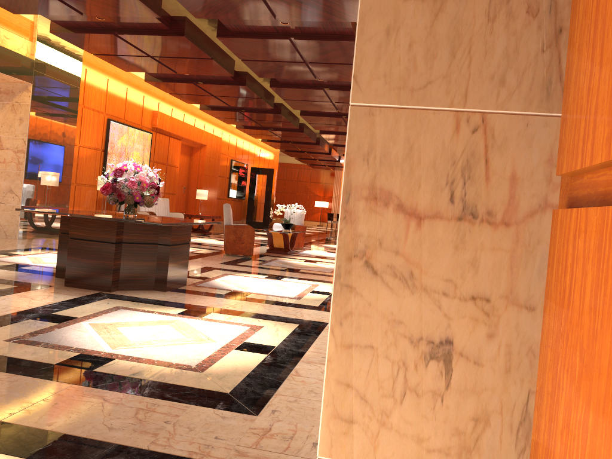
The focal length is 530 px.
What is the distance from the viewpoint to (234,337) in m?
3.97

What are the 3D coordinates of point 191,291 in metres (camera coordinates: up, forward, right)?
(-0.90, 5.75, -1.24)

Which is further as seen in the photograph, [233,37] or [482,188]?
[233,37]

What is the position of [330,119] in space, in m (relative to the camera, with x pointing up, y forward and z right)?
(2.22, 13.21, 0.60)

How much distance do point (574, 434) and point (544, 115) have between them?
18.6 inches

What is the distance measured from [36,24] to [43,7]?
286 cm

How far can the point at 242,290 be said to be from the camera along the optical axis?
6138 millimetres

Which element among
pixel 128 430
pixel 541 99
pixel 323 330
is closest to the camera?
pixel 541 99

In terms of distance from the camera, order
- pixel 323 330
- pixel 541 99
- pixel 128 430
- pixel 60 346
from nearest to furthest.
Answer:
pixel 541 99
pixel 128 430
pixel 60 346
pixel 323 330

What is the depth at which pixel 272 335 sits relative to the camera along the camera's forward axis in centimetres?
413

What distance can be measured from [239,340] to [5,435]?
75.7 inches

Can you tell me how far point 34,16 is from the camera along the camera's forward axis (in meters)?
9.29

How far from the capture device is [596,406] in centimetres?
55

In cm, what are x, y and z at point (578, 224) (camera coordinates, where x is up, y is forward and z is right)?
(-2, 65, 34)

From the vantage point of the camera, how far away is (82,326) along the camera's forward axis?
387 centimetres

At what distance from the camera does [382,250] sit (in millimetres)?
876

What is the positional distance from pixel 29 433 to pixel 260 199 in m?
22.1

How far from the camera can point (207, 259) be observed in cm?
898

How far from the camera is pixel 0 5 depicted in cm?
692

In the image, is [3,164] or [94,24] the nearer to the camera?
[94,24]

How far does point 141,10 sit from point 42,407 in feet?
17.9

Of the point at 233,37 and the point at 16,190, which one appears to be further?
the point at 16,190

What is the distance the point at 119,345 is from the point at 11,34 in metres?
7.51
